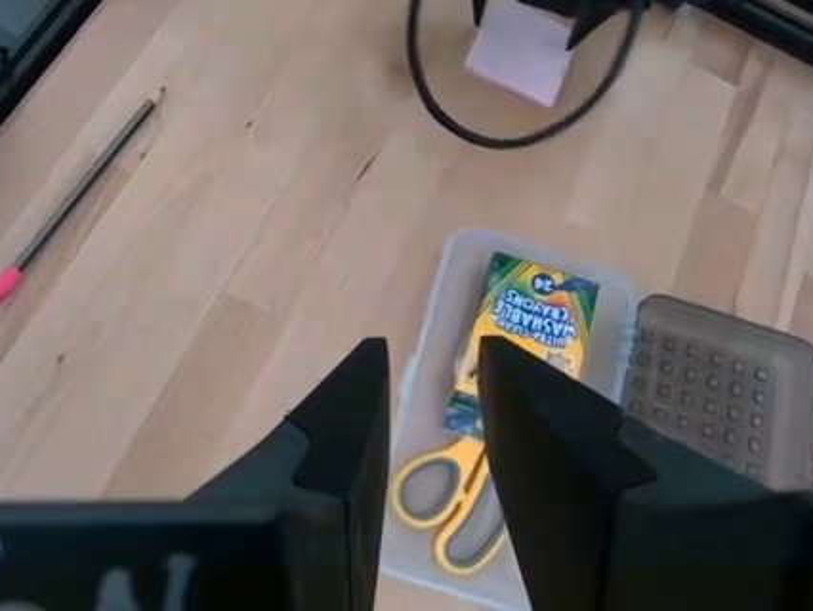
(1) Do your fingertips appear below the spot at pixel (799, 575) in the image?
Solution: No.
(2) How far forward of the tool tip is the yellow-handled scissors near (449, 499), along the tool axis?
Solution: Along the gripper's pointing direction, the yellow-handled scissors near (449, 499) lies ahead of the fingertips by 8.6 in.
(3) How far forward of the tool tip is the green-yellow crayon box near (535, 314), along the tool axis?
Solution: Along the gripper's pointing direction, the green-yellow crayon box near (535, 314) lies ahead of the fingertips by 10.5 in.
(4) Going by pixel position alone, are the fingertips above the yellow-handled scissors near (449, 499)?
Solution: Yes.
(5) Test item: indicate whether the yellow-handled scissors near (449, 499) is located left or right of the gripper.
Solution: To center on the yellow-handled scissors near (449, 499), the arm must translate right.
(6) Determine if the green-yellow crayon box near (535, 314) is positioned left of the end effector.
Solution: no
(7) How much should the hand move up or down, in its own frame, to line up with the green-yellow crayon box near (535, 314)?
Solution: The gripper's vertical error to the green-yellow crayon box near (535, 314), expressed in its own frame, is 4.4 in down.
